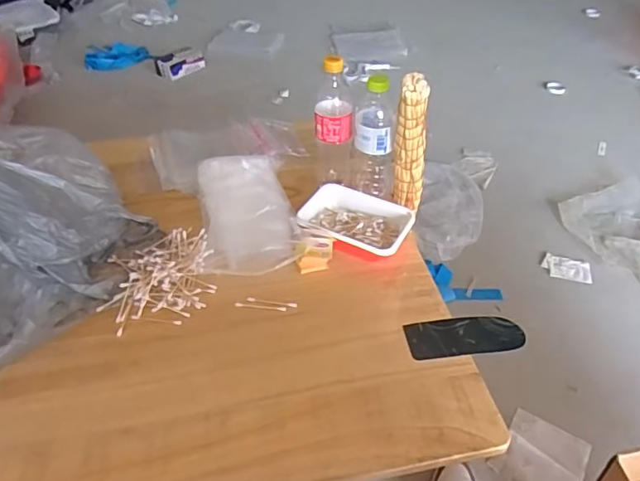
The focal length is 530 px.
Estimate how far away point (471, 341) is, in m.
0.734
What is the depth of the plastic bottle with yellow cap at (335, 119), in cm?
91.4
